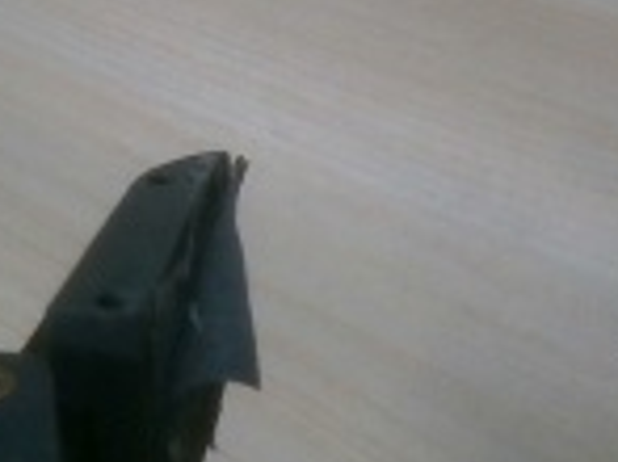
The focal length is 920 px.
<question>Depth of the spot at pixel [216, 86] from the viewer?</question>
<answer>About 19.7 centimetres.</answer>
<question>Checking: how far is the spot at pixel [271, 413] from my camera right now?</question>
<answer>The spot at pixel [271, 413] sits about 17.0 centimetres away.</answer>
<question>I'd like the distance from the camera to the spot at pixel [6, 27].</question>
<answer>The camera is 22.1 centimetres from the spot at pixel [6, 27].</answer>
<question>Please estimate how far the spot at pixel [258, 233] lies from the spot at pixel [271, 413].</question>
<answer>Looks like 3.5 centimetres.</answer>
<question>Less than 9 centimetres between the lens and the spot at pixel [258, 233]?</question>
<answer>no</answer>
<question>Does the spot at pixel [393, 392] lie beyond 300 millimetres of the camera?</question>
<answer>no</answer>
